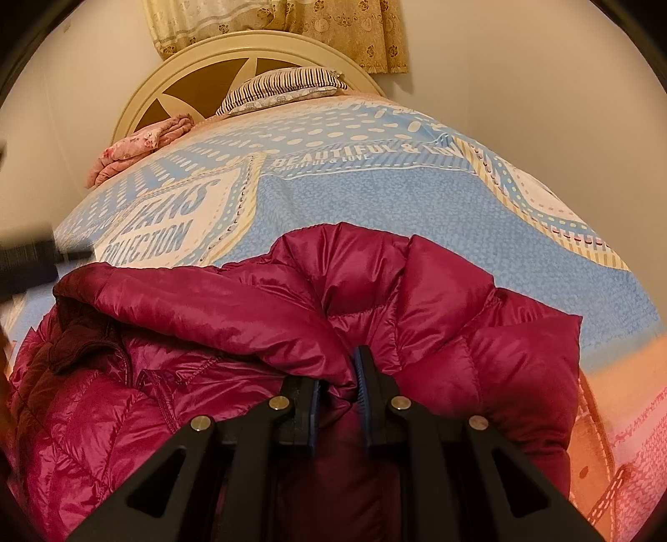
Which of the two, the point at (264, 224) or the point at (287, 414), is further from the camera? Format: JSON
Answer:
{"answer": "point at (264, 224)"}
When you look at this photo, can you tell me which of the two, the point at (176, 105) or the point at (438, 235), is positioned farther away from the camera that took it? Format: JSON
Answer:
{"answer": "point at (176, 105)"}
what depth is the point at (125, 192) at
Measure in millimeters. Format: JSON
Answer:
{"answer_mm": 435}
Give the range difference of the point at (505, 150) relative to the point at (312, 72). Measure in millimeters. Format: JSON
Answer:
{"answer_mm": 174}
